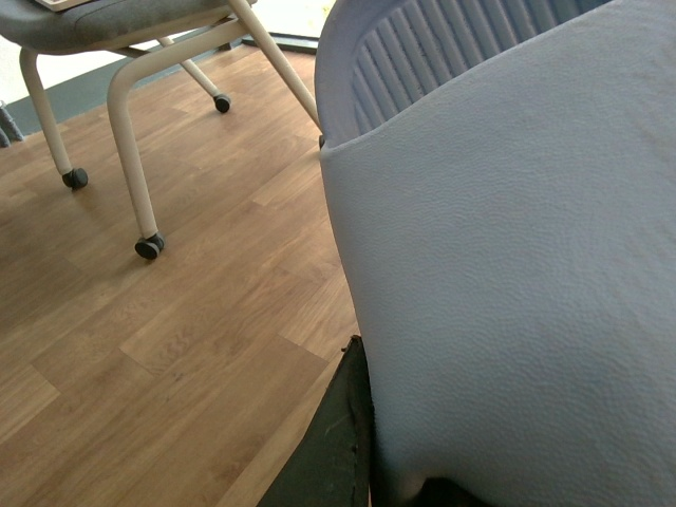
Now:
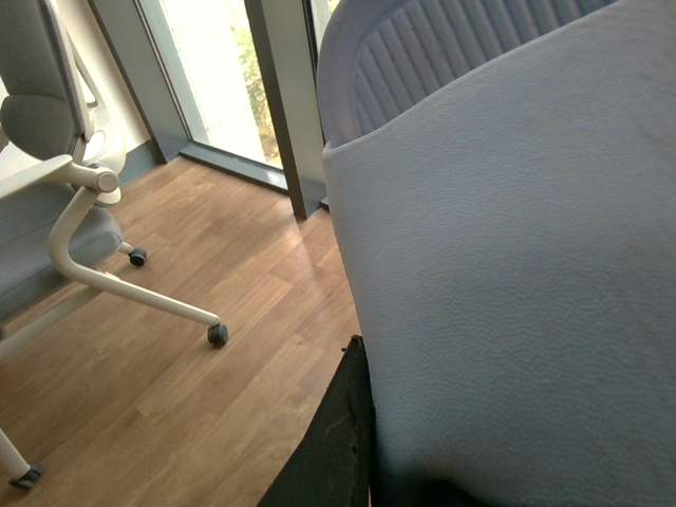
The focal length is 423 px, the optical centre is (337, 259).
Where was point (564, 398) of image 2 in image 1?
moved
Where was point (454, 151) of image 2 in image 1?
moved
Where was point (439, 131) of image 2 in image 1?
moved
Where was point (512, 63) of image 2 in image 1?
moved
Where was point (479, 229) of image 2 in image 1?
moved
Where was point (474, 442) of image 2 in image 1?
on the gripper
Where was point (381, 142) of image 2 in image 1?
moved
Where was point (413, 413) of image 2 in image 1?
on the gripper
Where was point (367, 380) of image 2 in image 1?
on the gripper
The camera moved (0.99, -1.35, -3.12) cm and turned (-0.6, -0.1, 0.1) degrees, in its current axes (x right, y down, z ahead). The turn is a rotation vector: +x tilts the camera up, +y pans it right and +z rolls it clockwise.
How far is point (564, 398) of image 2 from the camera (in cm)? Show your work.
Match in image 1: it moved, so can't triangulate
Depth ~ 6.1 cm
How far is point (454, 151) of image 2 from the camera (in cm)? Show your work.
Match in image 1: it moved, so can't triangulate
Depth ~ 6.9 cm
